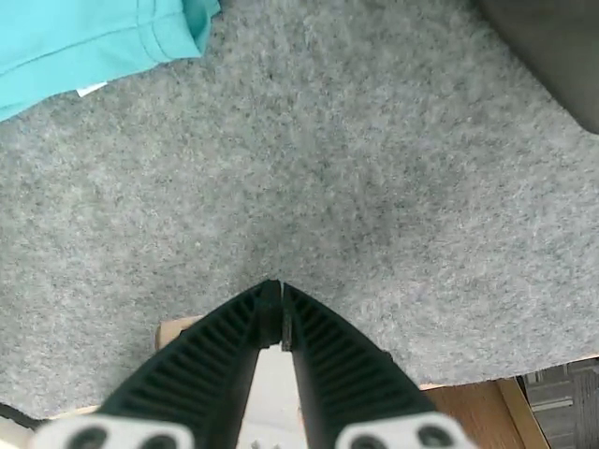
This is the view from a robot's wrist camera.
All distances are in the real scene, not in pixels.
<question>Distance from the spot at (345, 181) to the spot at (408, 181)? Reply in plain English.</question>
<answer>As the crow flies, the spot at (408, 181) to the spot at (345, 181) is 0.028 meters.</answer>
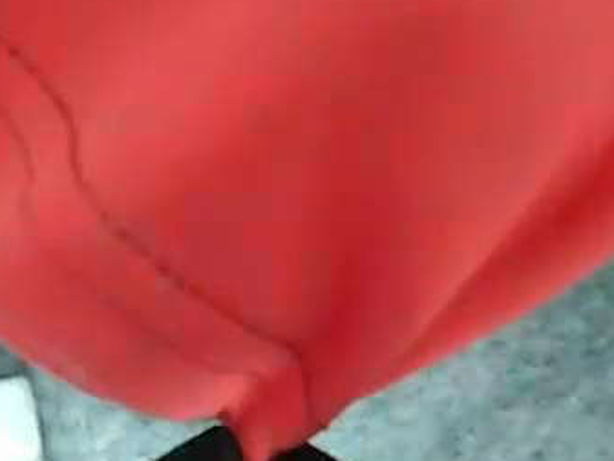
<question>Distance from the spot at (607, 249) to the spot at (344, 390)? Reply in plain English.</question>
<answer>As the crow flies, the spot at (344, 390) to the spot at (607, 249) is 0.042 meters.</answer>
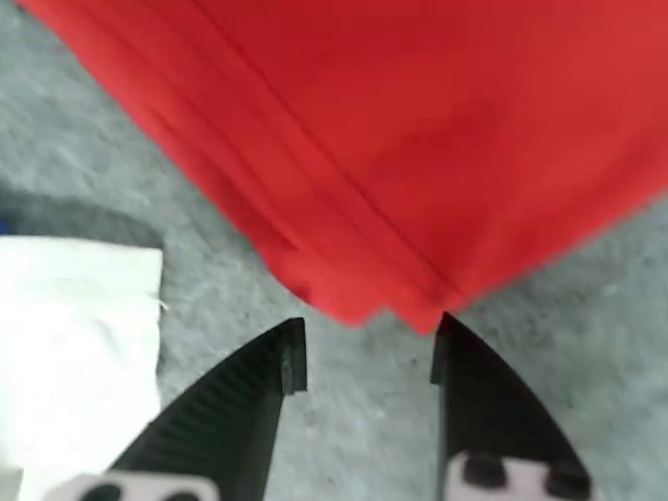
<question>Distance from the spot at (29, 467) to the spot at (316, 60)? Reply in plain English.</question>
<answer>As the crow flies, the spot at (316, 60) to the spot at (29, 467) is 0.142 meters.</answer>
